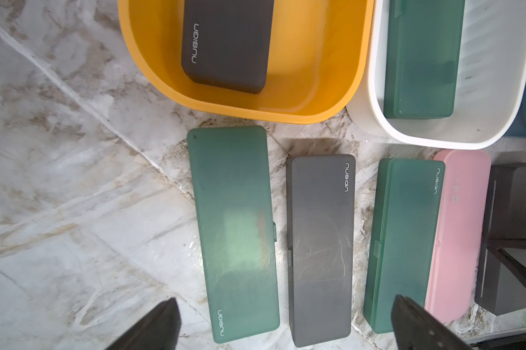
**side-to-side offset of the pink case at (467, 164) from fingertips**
0.22 m to the right

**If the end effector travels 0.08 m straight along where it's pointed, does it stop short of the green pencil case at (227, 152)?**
yes

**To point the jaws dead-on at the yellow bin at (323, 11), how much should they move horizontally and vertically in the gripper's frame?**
0.04 m to the right; 0.13 m up

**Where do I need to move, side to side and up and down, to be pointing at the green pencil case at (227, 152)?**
0.05 m to the left; 0.02 m up

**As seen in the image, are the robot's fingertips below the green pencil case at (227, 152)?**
yes

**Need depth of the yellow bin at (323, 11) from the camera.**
about 0.21 m

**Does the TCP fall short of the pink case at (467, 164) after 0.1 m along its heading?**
yes

